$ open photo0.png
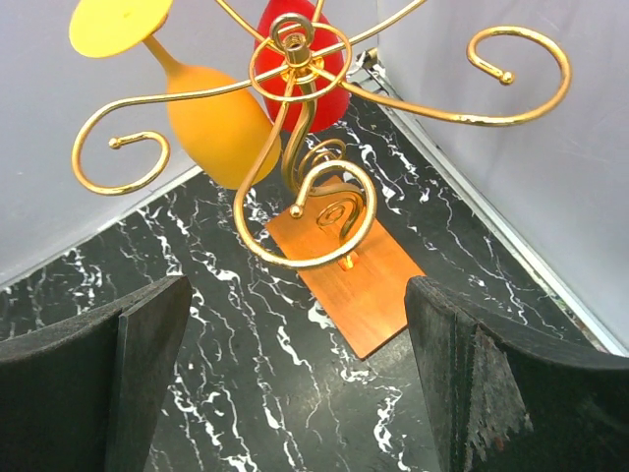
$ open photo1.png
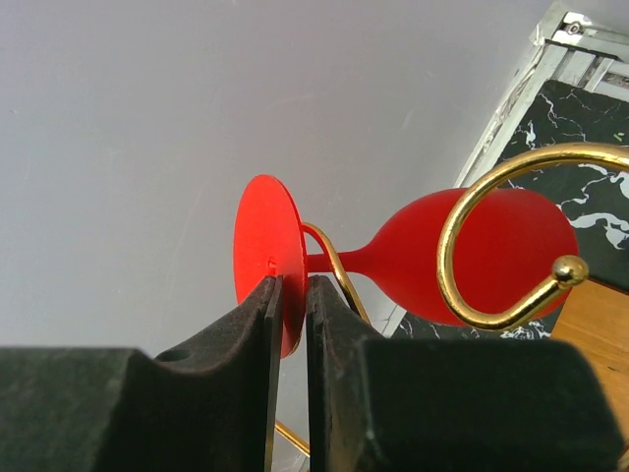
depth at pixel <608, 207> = 347 millimeters
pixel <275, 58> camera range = 307 millimeters
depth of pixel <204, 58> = 285 millimeters
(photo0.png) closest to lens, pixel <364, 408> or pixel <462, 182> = pixel <364, 408>
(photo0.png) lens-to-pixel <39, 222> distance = 551 millimeters
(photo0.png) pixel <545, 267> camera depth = 447 millimeters
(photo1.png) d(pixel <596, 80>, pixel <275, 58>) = 305 millimeters
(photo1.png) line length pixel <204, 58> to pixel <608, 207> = 370 millimeters
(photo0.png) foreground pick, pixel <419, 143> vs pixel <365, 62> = pixel <419, 143>
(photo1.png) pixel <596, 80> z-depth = 365 millimeters
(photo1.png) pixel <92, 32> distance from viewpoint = 247 millimeters
